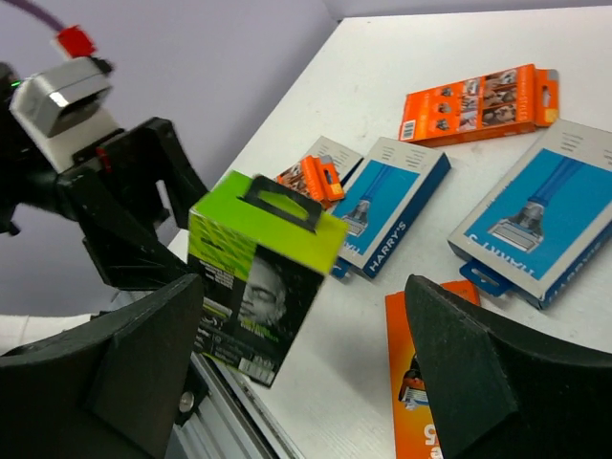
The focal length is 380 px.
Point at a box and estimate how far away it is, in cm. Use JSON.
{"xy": [540, 224], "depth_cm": 37.8}
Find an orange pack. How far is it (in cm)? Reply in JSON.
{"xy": [514, 100], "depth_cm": 47.3}
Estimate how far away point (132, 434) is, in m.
0.090
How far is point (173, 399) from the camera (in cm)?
11.7
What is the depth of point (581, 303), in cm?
35.4
